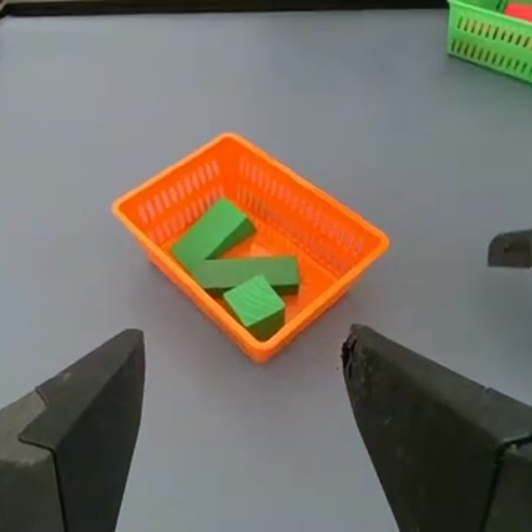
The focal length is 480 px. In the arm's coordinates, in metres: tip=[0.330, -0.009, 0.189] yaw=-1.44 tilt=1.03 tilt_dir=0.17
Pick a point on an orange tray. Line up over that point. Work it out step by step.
Orange tray: pixel (309, 228)
Spot straight below the gripper: (244, 528)
Error right in the image ≈ 0.055 m
Error up in the image ≈ 0.182 m
Image right, in the arm's axes = (cos(yaw), sin(yaw)) = (cos(-1.44), sin(-1.44)) = (0.130, -0.991)
Image up, in the arm's axes = (-sin(yaw), cos(yaw)) = (0.991, 0.130)
Move = error right × image right + error up × image up = 0.055 × (0.130, -0.991) + 0.182 × (0.991, 0.130) = (0.188, -0.031) m
Target = tip + move = (0.330, -0.009) + (0.188, -0.031) = (0.518, -0.040) m
Distance to move = √(0.188² + (-0.031)²) = 0.191 m
Already lined up (within 0.02 m)? 0.191 ≥ 0.02, so no
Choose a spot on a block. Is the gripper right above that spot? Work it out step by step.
Block: pixel (220, 229)
Spot straight below the gripper: (244, 528)
Error right in the image ≈ -0.008 m
Error up in the image ≈ 0.194 m
Image right, in the arm's axes = (cos(yaw), sin(yaw)) = (cos(-1.44), sin(-1.44)) = (0.130, -0.991)
Image up, in the arm's axes = (-sin(yaw), cos(yaw)) = (0.991, 0.130)
Move = error right × image right + error up × image up = -0.008 × (0.130, -0.991) + 0.194 × (0.991, 0.130) = (0.191, 0.033) m
Target = tip + move = (0.330, -0.009) + (0.191, 0.033) = (0.521, 0.024) m
Distance to move = √(0.191² + 0.033²) = 0.194 m
Lined up (within 0.02 m)? 0.194 ≥ 0.02, so no
